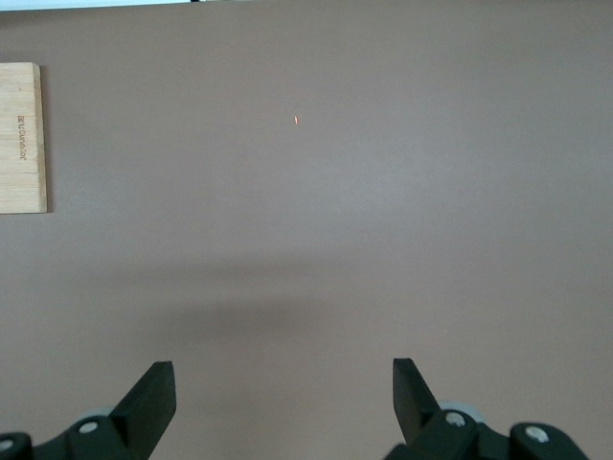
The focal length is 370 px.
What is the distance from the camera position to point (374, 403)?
60.8 centimetres

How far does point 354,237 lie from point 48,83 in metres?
0.56

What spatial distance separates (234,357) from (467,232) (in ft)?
1.42

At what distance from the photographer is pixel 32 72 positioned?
0.58 metres

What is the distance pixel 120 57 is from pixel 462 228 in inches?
24.38

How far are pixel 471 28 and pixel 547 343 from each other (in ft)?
1.70

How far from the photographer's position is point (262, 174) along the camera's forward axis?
1.963 feet

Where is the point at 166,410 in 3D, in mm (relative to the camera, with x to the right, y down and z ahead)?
(-55, 69, 141)

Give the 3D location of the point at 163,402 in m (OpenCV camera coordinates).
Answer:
(-0.055, 0.065, 0.139)

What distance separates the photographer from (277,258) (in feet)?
1.98

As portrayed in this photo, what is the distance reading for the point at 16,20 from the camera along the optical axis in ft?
1.97

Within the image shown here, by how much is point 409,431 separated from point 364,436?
0.56 m

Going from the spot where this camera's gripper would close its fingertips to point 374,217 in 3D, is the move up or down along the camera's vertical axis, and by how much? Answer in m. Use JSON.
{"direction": "up", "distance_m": 0.083}

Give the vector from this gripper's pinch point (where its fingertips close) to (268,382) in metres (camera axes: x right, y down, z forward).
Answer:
(-0.056, 0.191, 0.449)

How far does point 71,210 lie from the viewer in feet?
2.00

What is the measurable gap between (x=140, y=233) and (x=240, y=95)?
0.28 m

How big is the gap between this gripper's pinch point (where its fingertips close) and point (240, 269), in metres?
0.45

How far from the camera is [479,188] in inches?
23.15

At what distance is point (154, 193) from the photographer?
605 millimetres

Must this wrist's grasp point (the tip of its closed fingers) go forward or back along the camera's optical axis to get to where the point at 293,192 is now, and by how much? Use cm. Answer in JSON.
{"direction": "forward", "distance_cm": 43.4}

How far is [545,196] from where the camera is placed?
0.58 metres

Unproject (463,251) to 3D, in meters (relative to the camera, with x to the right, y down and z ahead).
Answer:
(0.247, 0.032, 0.593)
